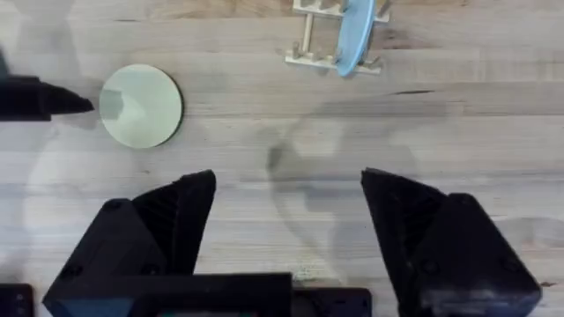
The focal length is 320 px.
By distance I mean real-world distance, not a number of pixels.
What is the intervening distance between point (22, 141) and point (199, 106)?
264 millimetres

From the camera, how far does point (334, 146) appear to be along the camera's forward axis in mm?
449

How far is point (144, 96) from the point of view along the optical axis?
1.484 ft

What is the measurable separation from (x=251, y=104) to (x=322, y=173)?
5.41 inches

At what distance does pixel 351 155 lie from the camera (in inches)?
17.68

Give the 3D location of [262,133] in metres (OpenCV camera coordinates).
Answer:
(-0.034, -0.028, 0.451)

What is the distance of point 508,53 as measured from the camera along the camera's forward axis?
0.432 metres

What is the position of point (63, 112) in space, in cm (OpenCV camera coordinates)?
(-24.4, -4.6, 35.4)

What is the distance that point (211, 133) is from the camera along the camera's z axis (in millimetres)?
454

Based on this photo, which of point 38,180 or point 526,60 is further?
point 38,180

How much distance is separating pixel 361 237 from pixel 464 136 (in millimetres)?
199

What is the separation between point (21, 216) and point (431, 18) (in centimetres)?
64.5

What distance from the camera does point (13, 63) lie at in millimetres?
456

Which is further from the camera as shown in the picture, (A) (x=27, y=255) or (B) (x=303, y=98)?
(A) (x=27, y=255)

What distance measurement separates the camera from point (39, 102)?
0.326 m

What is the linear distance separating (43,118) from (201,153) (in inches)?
7.23

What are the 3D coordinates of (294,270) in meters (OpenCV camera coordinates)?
(0.012, 0.169, 0.463)

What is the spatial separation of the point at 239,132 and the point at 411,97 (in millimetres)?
241

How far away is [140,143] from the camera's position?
18.02 inches

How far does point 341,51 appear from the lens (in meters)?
0.405

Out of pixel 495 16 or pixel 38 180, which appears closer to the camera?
pixel 495 16
